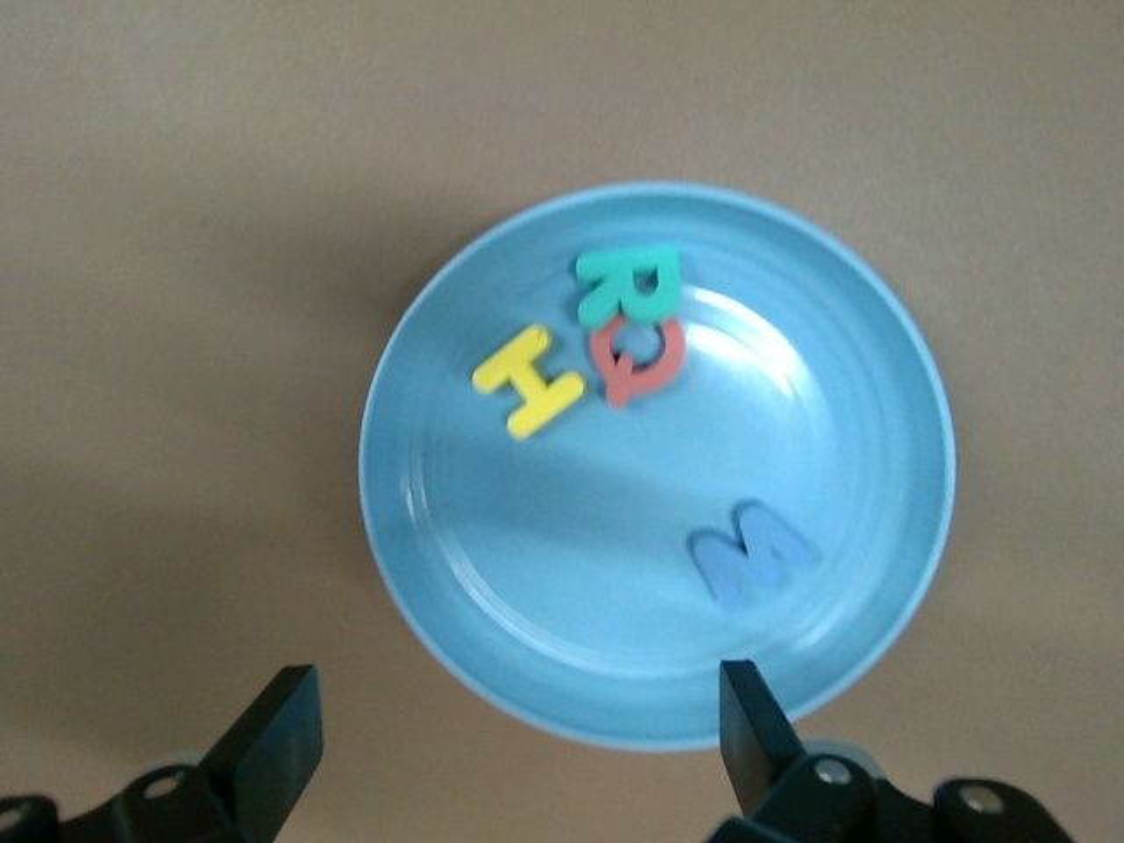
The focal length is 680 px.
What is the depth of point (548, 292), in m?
0.228
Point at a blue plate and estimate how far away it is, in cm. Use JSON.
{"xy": [540, 562], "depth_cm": 25.0}
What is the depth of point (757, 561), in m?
0.240
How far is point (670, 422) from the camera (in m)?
0.236
